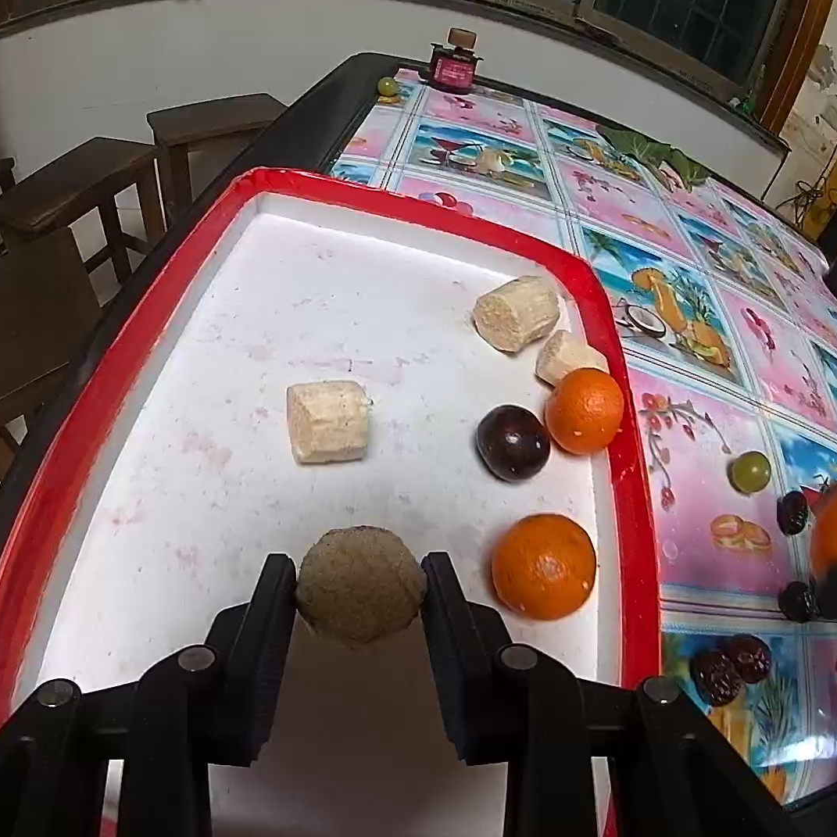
How much distance lies between the dark plum @ (x=511, y=443) and the brown fruit @ (x=361, y=593), point to point? Reply in plain English. Estimated: 9.3 cm.
How wide is the brown fruit where the fingers would close on it? Reply in plain English. That'd be about 3.0 cm.
depth check: the red tray vs the brown fruit, which is farther
Reply in plain English. The red tray is further.
What depth does the camera see the dark plum at? Reply in plain English. Close to 17.1 cm.
